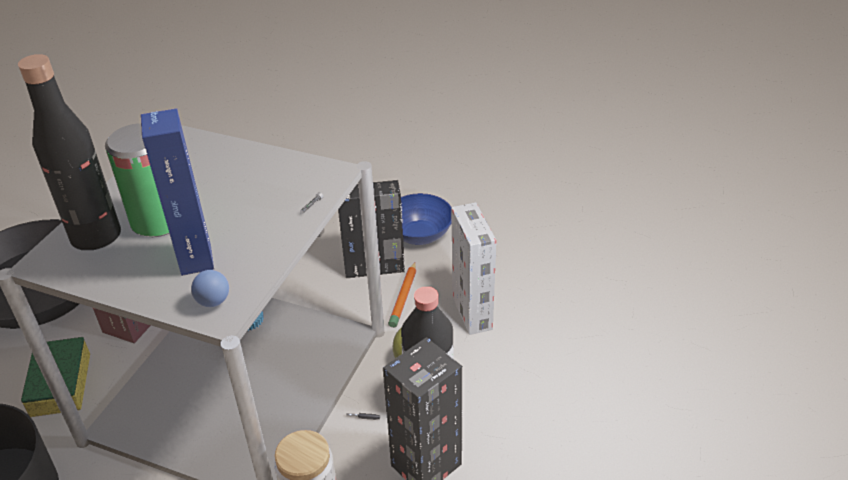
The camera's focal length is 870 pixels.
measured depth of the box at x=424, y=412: 101 centimetres
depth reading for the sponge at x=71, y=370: 124 centimetres
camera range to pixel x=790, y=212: 153 centimetres
